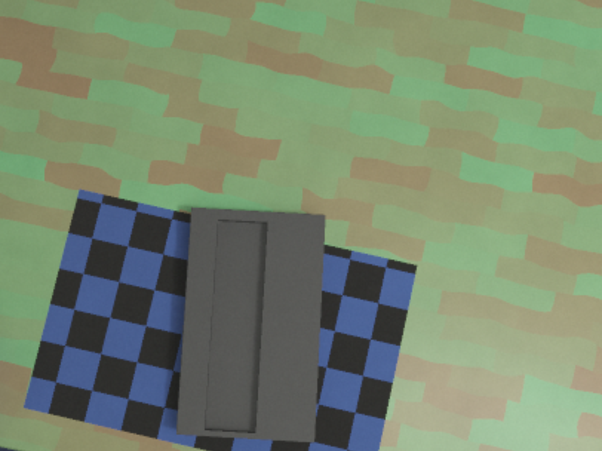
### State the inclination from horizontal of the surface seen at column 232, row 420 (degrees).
0°

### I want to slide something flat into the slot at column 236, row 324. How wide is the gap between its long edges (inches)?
1.8 inches

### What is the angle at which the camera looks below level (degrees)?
79°

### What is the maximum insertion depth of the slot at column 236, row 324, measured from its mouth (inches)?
0.4 inches

